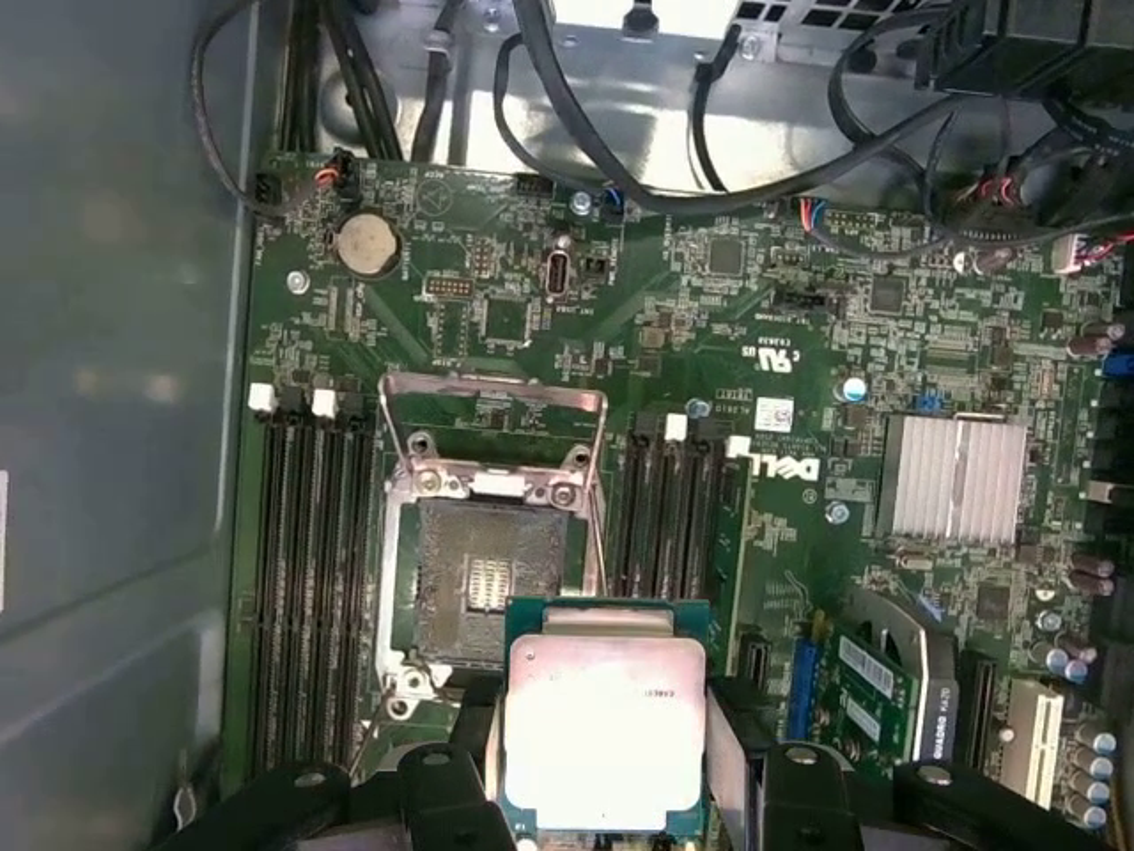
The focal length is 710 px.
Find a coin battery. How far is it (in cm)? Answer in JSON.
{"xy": [367, 242], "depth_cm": 23.6}
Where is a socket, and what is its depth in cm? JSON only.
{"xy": [475, 594], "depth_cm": 24.7}
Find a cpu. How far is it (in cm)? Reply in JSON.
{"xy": [606, 727], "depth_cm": 14.9}
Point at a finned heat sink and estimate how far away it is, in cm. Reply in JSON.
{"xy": [957, 481], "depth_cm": 24.0}
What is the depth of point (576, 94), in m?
0.26
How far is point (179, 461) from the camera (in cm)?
21.1
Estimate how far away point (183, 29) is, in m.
0.19
